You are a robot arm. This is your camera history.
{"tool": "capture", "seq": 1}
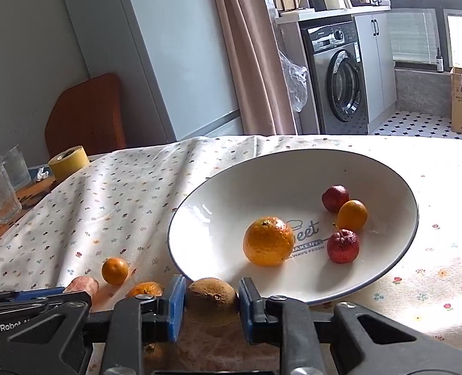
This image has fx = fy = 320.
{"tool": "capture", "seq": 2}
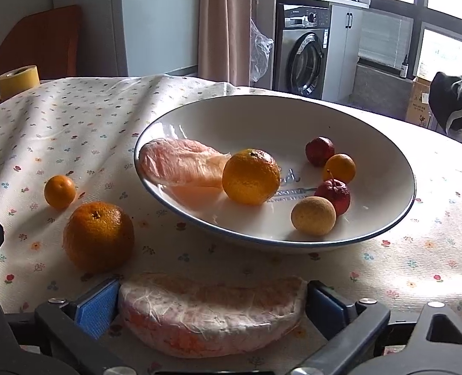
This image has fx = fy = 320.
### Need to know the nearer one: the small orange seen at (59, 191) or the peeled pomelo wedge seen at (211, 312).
The peeled pomelo wedge.

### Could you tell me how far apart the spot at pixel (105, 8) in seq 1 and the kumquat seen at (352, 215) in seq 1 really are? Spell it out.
One hundred twelve centimetres.

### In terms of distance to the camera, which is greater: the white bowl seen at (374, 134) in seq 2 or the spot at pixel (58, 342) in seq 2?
The white bowl seen at (374, 134) in seq 2.

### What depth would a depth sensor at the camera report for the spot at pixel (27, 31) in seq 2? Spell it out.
Ninety-three centimetres.

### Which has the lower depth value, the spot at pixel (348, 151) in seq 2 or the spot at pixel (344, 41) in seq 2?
The spot at pixel (348, 151) in seq 2.

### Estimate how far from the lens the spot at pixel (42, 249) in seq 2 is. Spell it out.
Eighteen centimetres.

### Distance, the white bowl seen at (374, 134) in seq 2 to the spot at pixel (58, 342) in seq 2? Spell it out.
Twenty-seven centimetres.

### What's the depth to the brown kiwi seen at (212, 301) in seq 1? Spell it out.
Eleven centimetres.

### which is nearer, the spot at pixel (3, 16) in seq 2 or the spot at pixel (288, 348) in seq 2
The spot at pixel (288, 348) in seq 2.

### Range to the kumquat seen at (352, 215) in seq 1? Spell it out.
Twenty-five centimetres.

